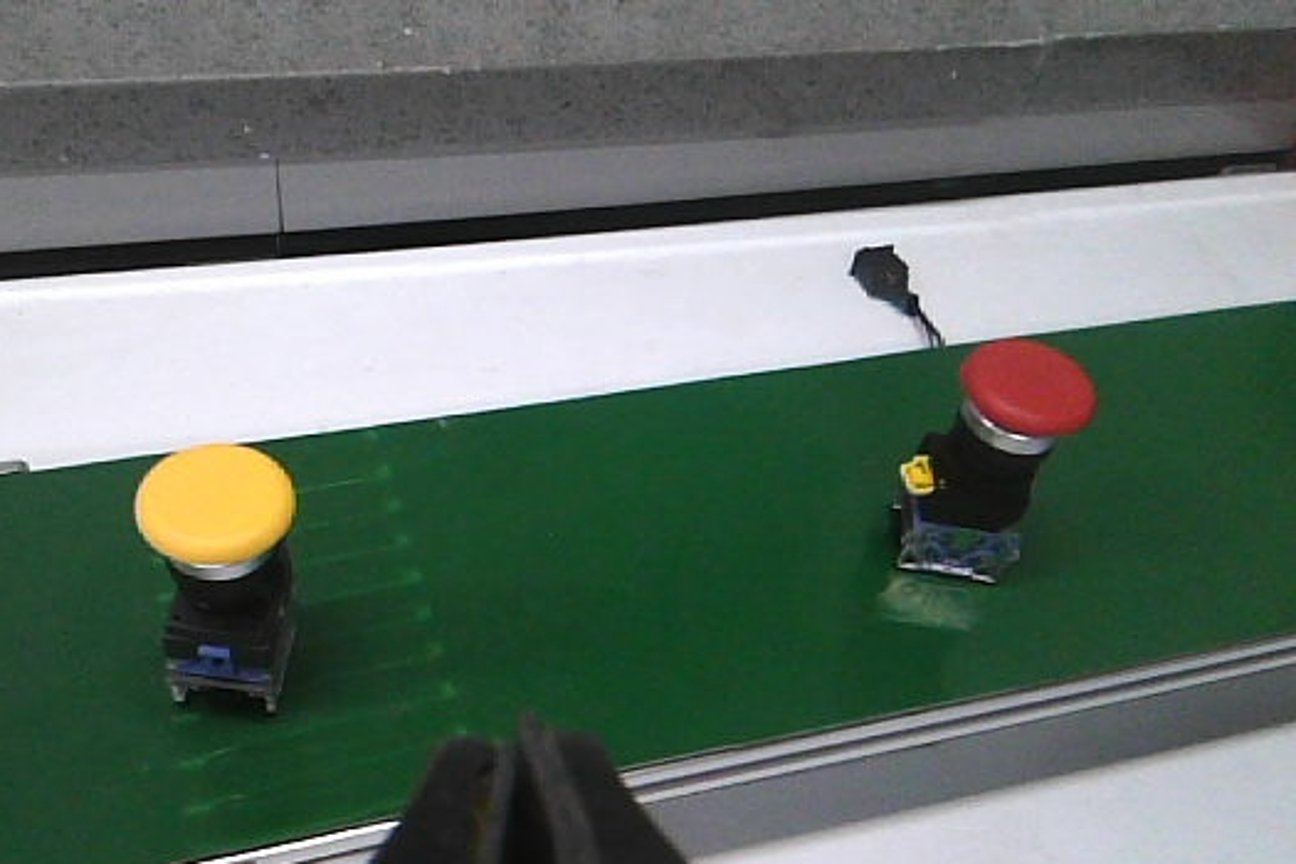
If this image were mirrored top-to-bottom, would the yellow mushroom-head push button at (218, 504) then be to the left or right of the red button at (1030, 388)? left
If the red button at (1030, 388) were nudged slightly leftward in the image, would it get farther sideways from the yellow mushroom-head push button at (218, 504)? no
